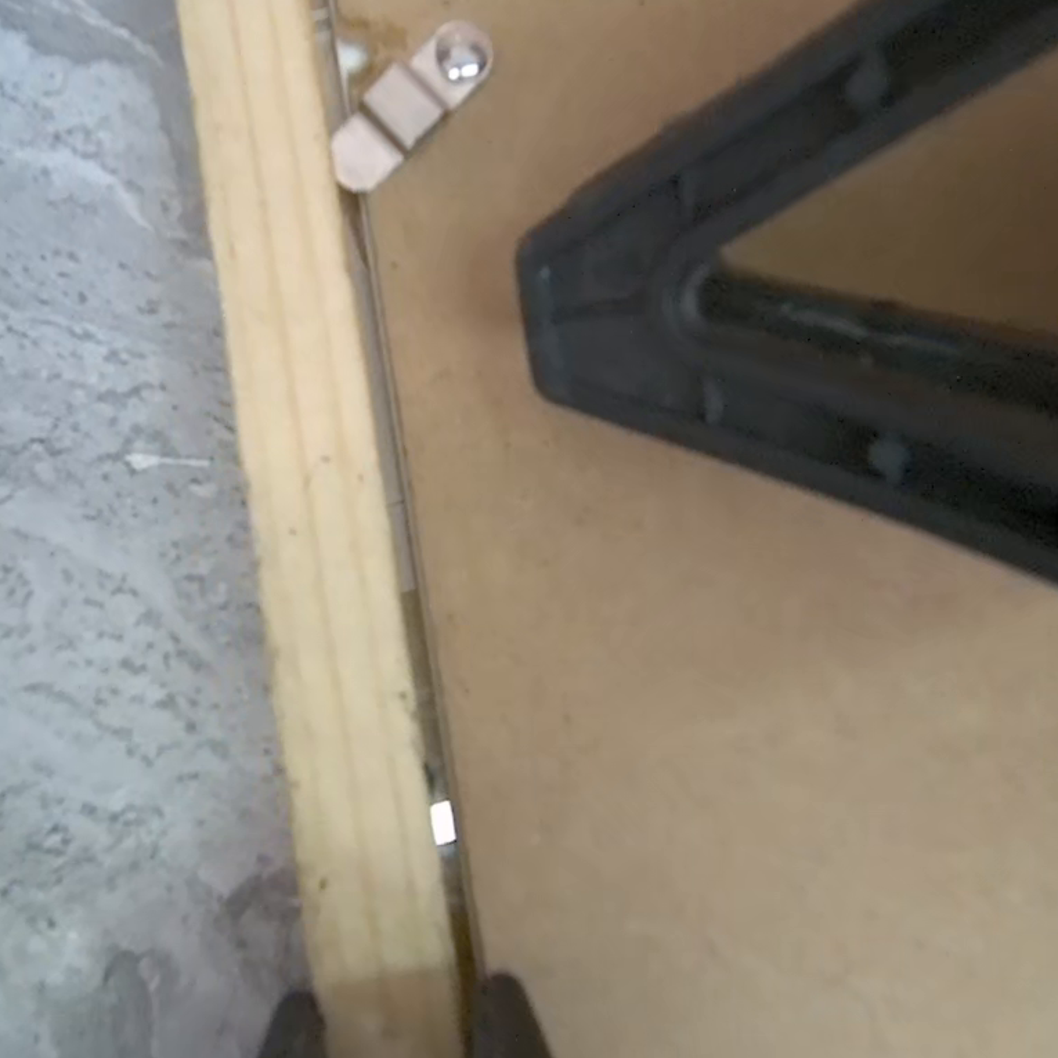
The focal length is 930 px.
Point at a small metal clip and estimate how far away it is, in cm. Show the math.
Position in the image: (440, 75)
Edge pixels: (336, 172), (480, 30)
Apparent size = √((480 - 336)² + (172 - 30)²) = 202 px
Physical size ≈ 2.4 cm
Depth = focal length × physical size / apparent size = 930 × 2.4 / 202 = 11.0 cm
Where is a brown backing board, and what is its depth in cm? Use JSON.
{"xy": [1057, 974], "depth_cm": 10.4}
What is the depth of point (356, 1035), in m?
0.091
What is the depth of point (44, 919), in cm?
11.0
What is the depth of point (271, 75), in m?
0.101
